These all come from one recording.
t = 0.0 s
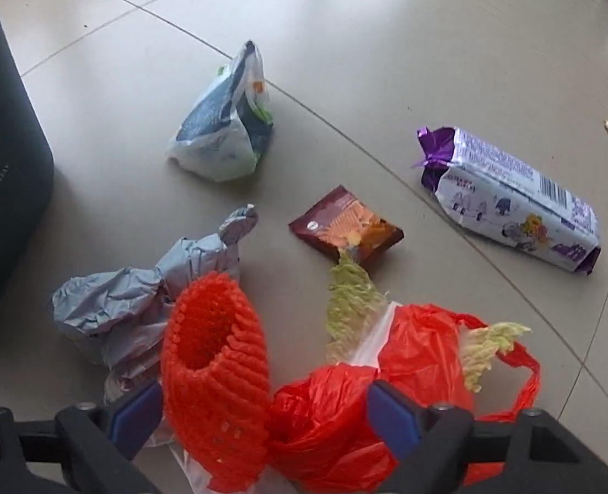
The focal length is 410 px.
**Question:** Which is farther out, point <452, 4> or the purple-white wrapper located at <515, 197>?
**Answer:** point <452, 4>

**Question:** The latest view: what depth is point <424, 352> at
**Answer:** 0.195 m

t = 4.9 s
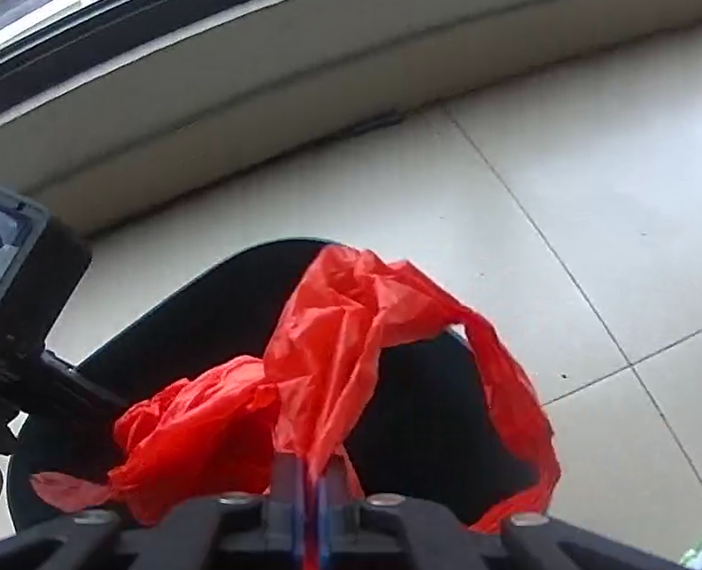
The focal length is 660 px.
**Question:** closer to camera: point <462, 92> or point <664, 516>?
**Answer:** point <664, 516>

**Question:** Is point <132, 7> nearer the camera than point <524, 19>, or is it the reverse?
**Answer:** point <132, 7>

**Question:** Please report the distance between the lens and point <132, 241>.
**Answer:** 0.826 m

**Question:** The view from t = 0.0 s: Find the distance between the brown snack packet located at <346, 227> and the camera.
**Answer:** 0.276 m

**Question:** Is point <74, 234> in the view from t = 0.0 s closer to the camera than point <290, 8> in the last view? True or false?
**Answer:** true

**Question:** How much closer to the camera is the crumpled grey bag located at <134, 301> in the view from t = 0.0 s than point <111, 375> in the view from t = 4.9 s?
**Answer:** 0.142 m

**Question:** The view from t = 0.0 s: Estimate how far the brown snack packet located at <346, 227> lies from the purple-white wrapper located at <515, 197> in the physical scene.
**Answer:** 0.137 m

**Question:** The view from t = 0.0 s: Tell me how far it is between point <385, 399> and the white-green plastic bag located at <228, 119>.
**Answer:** 0.193 m

